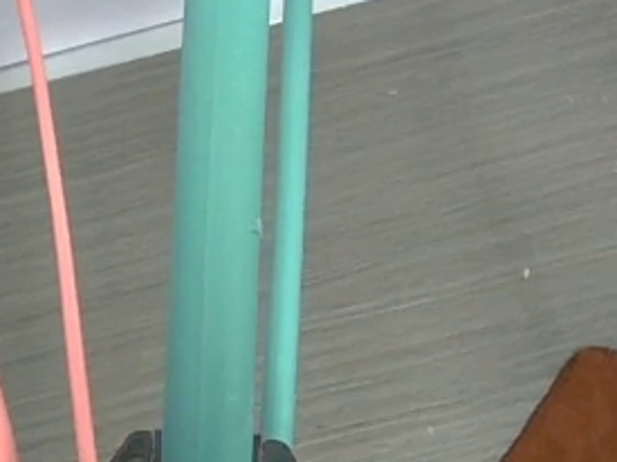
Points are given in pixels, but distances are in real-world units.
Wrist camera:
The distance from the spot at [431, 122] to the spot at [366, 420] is 0.20 m.
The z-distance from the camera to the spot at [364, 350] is 0.58 m.
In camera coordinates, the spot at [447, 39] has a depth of 0.66 m.
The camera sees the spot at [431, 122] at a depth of 0.64 m.
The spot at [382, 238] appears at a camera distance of 0.61 m.
